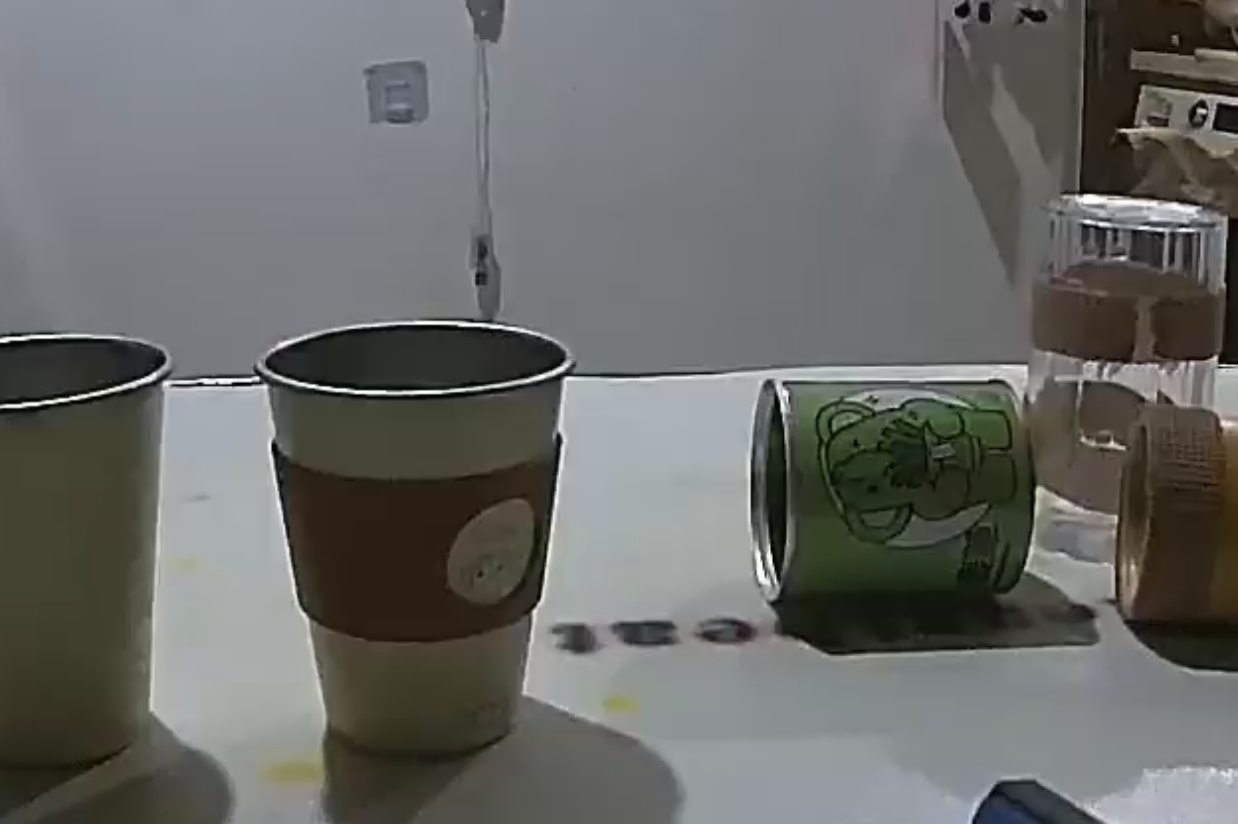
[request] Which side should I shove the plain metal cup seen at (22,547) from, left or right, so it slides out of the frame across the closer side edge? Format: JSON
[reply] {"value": "right"}
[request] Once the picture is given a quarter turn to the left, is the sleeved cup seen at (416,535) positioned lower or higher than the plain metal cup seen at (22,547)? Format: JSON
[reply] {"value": "higher"}
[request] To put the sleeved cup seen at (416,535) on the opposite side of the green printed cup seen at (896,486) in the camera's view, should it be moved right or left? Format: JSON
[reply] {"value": "right"}
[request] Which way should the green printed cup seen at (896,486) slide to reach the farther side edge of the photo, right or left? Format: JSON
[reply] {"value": "left"}
